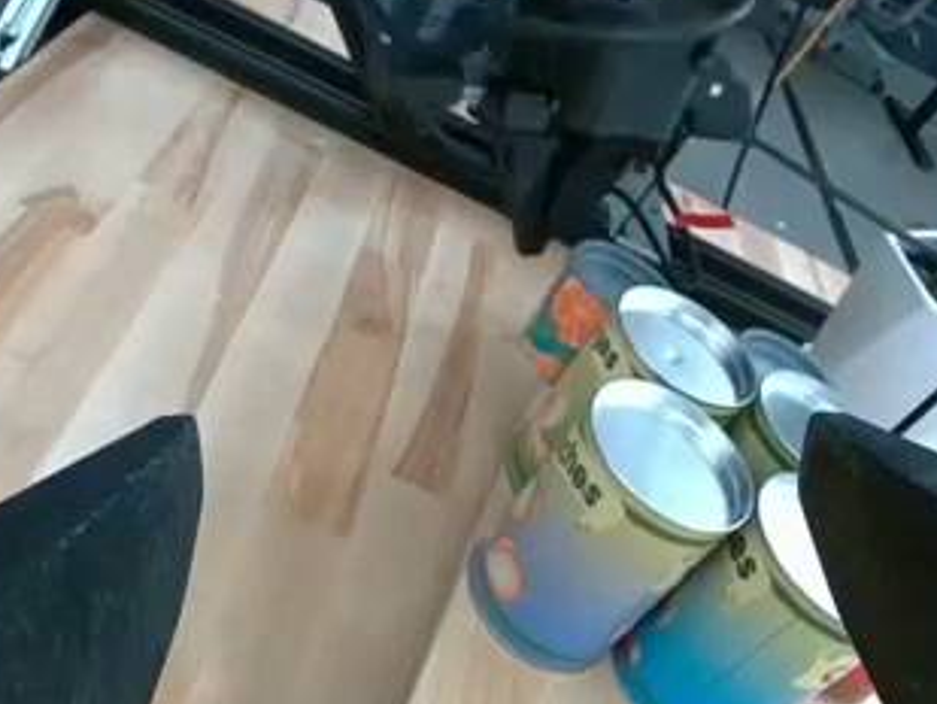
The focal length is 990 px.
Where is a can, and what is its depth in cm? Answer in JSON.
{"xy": [638, 499], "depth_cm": 33.1}
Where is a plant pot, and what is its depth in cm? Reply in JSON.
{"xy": [896, 347], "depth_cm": 59.0}
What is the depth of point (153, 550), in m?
0.091
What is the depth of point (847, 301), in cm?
64.0
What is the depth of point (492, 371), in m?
0.566
